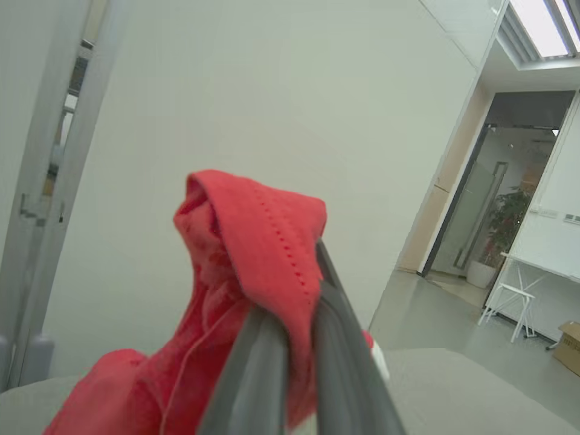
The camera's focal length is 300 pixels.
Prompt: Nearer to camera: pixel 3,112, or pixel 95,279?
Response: pixel 3,112

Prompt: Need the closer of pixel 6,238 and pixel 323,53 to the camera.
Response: pixel 6,238

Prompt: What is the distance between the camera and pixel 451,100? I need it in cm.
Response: 93.5

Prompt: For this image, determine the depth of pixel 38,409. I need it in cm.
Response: 31.4

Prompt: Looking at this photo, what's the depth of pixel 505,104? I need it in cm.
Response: 341.4

